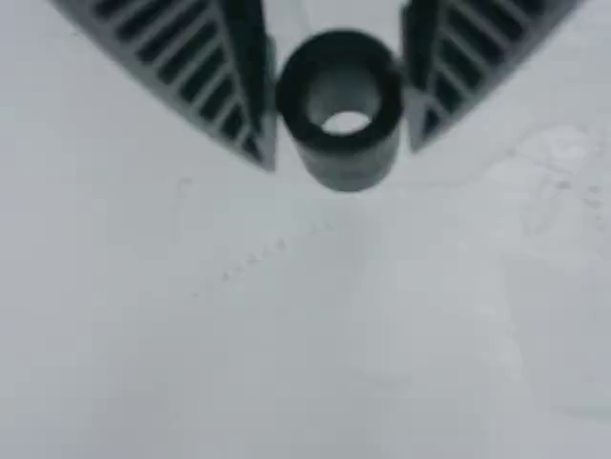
[request] Camera-to-pixel column 348, row 207 range? A rough figure will do.
[reply] Its depth is about 20 centimetres.
[request] Where along the depth axis is pixel column 391, row 31, counting from the camera? A rough figure will do.
[reply] The depth is 20 centimetres.
[request] Q: distance between pixel column 391, row 31 and pixel column 348, row 207? A rough figure will do.
[reply] About 8 centimetres.
